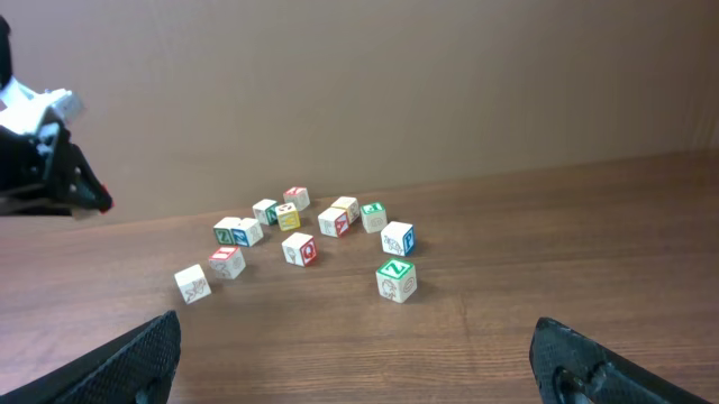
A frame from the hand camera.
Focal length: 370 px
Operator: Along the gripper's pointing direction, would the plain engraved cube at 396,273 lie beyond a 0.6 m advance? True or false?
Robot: false
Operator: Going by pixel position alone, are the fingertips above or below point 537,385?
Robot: above
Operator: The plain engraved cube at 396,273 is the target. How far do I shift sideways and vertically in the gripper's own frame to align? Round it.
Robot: right by 0.04 m, then down by 0.15 m
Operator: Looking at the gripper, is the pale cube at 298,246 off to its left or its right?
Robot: left
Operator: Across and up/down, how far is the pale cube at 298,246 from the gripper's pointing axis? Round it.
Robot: left by 0.07 m, then down by 0.17 m
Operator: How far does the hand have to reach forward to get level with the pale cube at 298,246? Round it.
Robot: 0.32 m
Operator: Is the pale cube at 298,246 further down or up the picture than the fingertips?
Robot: up
